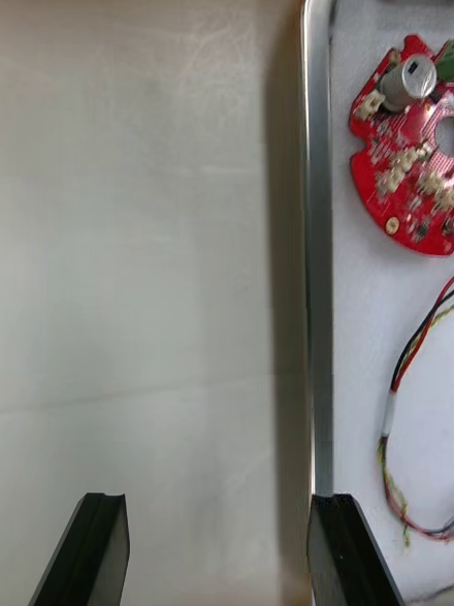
Query: The circuit board @ (420, 159) and point (410, 312): distance, in centimetres?
Result: Roughly 7.3 centimetres.
Query: Measure point (426, 222) to the metal tray @ (313, 235), straight line. Measure in centimetres.
Result: Roughly 6.6 centimetres.
Query: For this image, is the metal tray @ (313, 235) less than 20 centimetres away from the camera?
Result: Yes.
Query: Determine whether the circuit board @ (420, 159) is positioned at a distance of less than 30 centimetres from the camera.
Result: Yes.
